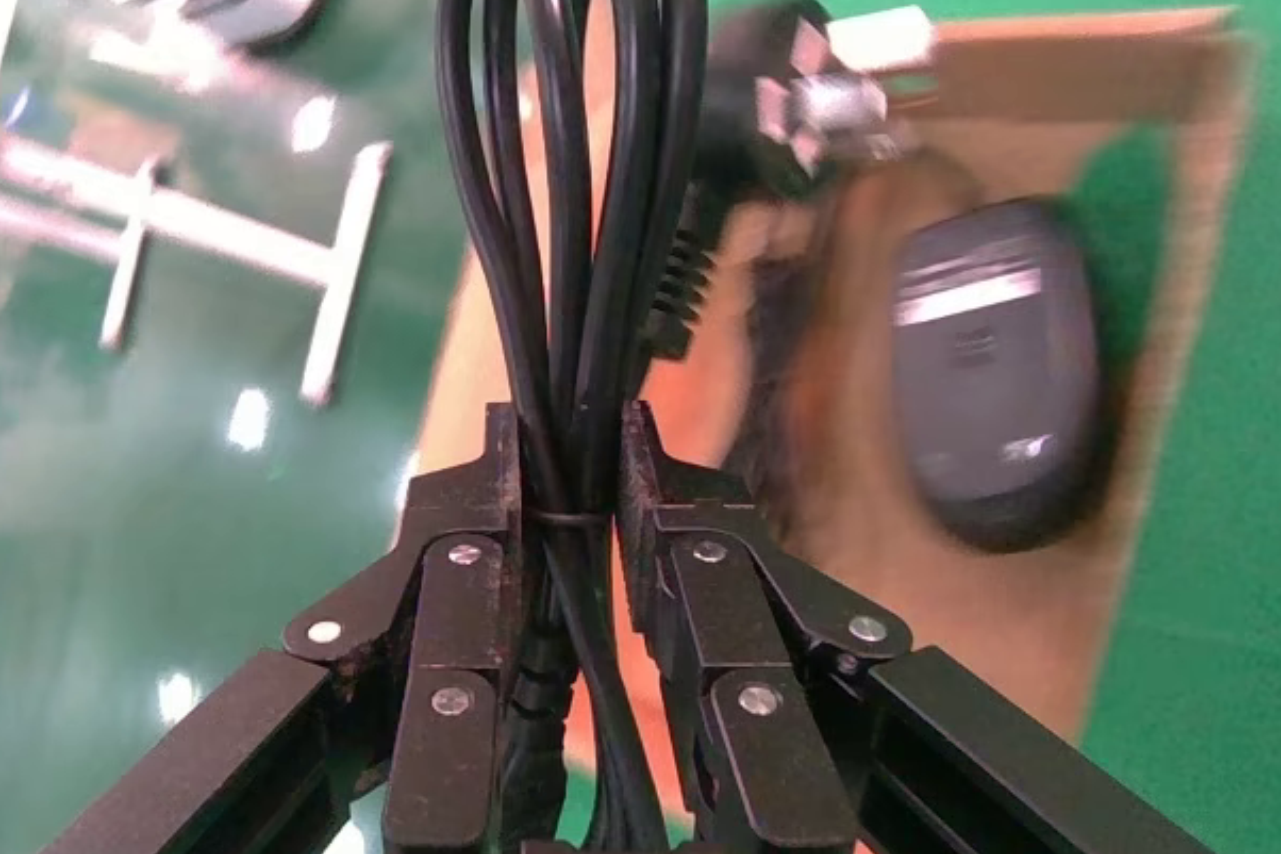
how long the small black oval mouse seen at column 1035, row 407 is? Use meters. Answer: Looks like 0.093 m.
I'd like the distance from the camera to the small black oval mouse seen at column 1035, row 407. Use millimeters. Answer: Roughly 230 mm.
